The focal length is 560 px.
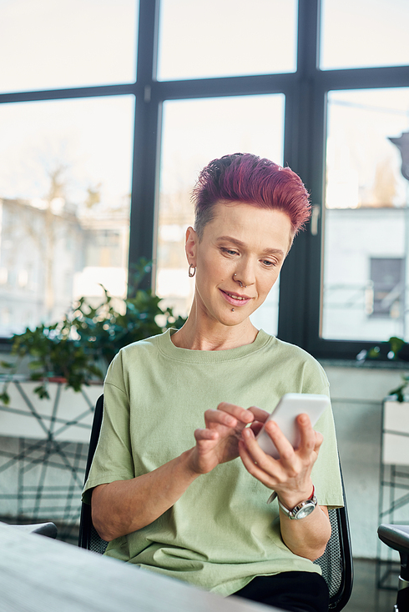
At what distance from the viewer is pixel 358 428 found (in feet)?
9.11

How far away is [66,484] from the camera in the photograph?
3.06m

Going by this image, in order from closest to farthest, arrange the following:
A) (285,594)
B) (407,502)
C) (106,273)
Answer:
1. (285,594)
2. (407,502)
3. (106,273)

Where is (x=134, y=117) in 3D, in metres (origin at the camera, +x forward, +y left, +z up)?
(3.24, 0.40, 1.09)

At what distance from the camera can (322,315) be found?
9.61ft

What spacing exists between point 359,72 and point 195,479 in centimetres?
256

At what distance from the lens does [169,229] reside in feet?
10.4

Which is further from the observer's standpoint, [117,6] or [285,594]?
[117,6]

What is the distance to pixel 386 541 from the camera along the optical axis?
3.44 feet

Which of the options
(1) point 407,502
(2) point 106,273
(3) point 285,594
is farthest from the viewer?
(2) point 106,273

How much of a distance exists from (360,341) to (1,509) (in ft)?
7.09

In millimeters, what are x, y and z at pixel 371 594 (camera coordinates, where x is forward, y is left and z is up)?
(2325, -693, -1198)

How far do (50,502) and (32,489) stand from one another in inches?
5.3

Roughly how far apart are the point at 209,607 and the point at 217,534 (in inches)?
19.2

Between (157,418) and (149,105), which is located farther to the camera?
(149,105)

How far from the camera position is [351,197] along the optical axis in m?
2.93

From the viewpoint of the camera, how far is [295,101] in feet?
9.84

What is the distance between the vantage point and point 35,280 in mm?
3362

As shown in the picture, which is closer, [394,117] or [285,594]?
[285,594]

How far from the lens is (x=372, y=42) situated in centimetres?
294

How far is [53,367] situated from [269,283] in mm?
1914

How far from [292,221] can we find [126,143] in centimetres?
236

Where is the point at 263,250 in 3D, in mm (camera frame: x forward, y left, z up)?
(1091, -114, 108)
